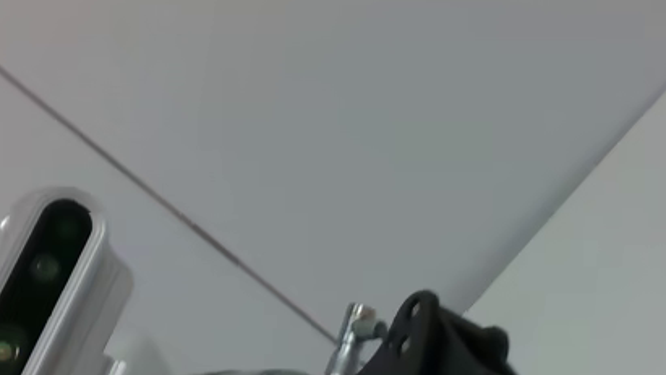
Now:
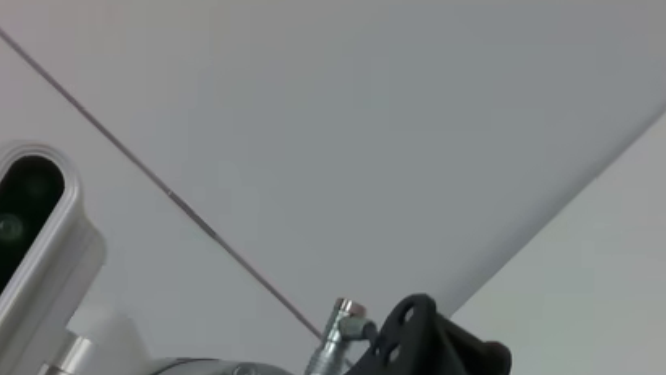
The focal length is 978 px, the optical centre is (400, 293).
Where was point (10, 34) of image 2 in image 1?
[20, 80]
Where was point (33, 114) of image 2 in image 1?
[48, 154]
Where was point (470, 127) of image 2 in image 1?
[467, 130]
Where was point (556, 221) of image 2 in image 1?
[558, 214]
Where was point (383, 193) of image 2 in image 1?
[388, 201]
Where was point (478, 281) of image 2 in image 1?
[488, 278]
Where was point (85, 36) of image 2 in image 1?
[91, 75]
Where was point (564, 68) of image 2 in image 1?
[554, 65]
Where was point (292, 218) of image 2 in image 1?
[303, 232]
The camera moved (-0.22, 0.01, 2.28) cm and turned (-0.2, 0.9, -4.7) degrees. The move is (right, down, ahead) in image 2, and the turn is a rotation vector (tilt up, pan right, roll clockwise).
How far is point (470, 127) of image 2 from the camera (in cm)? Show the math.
Match in image 1: (467, 130)
Lens distortion: small
With the camera's turn undone = (467, 130) rotated by (0.2, -0.9, 4.7) degrees = (465, 132)
Disparity in x = 465 - 470 = -5 px, too small to triangulate
Depth by eye ≈ 72.9 cm
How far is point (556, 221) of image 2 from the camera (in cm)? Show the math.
Match in image 1: (558, 214)
Lens distortion: small
With the camera's turn undone = (558, 214) rotated by (0.2, -0.9, 4.7) degrees = (548, 223)
Disparity in x = 548 - 556 = -8 px, too small to triangulate
Depth by eye ≈ 74.3 cm
